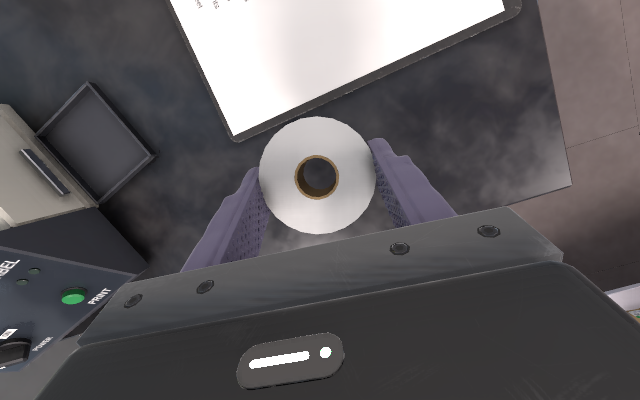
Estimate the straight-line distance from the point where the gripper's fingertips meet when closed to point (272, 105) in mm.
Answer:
151

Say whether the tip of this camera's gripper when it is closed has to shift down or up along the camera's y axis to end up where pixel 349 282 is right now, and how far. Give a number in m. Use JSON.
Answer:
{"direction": "down", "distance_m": 0.038}

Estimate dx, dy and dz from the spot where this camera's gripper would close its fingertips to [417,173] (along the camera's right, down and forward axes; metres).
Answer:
(0.043, 0.008, -0.064)

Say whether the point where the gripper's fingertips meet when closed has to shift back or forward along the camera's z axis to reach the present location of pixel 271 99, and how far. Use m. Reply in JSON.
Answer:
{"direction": "forward", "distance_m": 0.116}

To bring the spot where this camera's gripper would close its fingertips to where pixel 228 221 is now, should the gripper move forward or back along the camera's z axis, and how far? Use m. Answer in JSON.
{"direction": "back", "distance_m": 0.060}

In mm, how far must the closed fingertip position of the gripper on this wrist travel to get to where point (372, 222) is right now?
160

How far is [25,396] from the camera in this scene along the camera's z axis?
1.027 metres

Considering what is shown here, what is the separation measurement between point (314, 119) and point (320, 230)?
0.210 feet

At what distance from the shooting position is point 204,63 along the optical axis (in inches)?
11.71

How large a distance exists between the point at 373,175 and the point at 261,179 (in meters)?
0.065

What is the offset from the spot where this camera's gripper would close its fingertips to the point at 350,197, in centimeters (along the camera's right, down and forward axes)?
(1.9, 1.8, -2.1)

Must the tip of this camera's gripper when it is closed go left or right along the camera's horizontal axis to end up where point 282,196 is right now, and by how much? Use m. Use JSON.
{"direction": "left", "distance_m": 0.021}

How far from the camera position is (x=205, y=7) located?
0.941 ft

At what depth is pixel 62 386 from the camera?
56 millimetres

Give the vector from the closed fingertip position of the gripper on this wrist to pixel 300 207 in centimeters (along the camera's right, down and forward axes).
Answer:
(-1.0, 2.4, -1.8)

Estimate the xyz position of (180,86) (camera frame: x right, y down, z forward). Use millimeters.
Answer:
(-152, -124, 308)

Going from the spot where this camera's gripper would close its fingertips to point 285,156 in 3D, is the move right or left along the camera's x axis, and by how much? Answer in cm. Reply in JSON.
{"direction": "left", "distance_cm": 1.9}

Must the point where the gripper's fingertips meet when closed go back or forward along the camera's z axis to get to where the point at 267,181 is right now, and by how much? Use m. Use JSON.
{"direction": "back", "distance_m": 0.020}

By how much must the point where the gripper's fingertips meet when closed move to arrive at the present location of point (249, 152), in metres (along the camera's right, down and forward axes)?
(-0.078, -0.034, 0.133)

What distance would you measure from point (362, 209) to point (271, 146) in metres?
0.064
